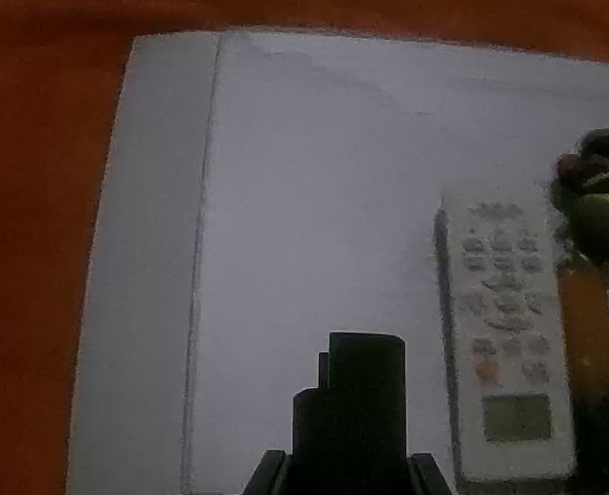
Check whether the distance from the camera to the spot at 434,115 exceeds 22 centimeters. Yep.
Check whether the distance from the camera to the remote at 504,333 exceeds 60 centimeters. Nope.
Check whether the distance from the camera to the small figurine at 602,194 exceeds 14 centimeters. Yep.
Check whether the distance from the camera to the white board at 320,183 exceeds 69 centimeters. Nope.
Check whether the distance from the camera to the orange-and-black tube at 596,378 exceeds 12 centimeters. Yep.
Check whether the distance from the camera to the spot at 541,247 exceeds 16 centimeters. Yep.
